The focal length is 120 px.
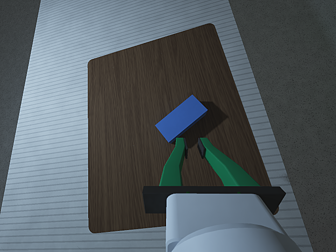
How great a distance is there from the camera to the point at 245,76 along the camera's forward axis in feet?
0.955

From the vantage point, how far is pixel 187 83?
0.313 m

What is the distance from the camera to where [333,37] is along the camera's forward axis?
98.1cm

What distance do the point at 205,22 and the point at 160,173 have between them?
447mm

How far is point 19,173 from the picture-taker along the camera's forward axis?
34.2 cm

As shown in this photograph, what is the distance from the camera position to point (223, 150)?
263mm

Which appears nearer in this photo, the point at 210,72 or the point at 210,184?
the point at 210,184

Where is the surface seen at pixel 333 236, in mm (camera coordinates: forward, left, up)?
(726, -1036, -694)

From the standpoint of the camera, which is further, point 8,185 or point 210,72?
point 8,185

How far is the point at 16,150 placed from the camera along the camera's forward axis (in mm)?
362

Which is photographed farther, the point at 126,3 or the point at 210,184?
the point at 126,3

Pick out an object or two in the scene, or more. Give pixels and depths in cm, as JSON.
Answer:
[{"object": "block", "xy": [181, 119], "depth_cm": 25.7}]

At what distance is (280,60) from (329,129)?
2.130 ft

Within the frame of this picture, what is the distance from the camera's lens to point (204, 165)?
263mm

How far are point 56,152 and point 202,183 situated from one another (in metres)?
0.408

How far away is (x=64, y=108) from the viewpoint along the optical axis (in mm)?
365

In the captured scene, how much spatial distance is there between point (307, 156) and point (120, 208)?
1.253 metres

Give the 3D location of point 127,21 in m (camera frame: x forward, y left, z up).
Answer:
(0.400, 0.138, 0.360)
